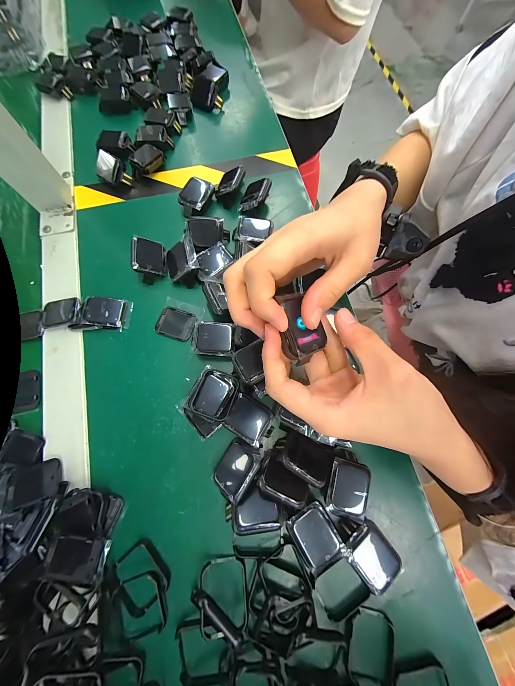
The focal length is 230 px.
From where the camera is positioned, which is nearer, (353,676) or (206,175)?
(353,676)

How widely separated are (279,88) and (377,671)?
3.135 ft

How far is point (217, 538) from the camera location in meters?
0.202

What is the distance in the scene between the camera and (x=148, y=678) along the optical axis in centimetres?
16.5

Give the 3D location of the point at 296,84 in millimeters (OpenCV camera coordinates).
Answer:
(93, -618, 541)

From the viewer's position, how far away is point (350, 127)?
138.3cm

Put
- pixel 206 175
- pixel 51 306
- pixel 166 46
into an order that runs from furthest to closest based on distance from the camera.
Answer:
pixel 166 46 > pixel 206 175 > pixel 51 306

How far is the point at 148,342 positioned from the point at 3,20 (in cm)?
54.4

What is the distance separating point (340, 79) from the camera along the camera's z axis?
54.9 centimetres

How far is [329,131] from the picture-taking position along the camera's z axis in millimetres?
660

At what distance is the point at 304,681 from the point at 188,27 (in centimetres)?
83.2

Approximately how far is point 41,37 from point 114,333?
22.11 inches

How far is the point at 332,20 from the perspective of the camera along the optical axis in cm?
41.6

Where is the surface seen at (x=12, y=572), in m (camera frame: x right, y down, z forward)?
(-0.186, 0.174, 0.172)

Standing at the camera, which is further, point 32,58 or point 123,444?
point 32,58

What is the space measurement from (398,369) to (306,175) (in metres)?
0.869

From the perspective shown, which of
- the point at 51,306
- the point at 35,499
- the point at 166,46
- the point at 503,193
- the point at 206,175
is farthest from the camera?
the point at 166,46

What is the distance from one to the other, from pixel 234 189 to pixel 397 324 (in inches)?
11.72

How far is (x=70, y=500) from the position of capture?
191 millimetres

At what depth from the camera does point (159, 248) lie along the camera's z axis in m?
0.266

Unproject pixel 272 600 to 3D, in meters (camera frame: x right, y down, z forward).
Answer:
(0.011, 0.196, 0.173)

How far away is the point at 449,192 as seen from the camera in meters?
0.214

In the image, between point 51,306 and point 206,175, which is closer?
point 51,306
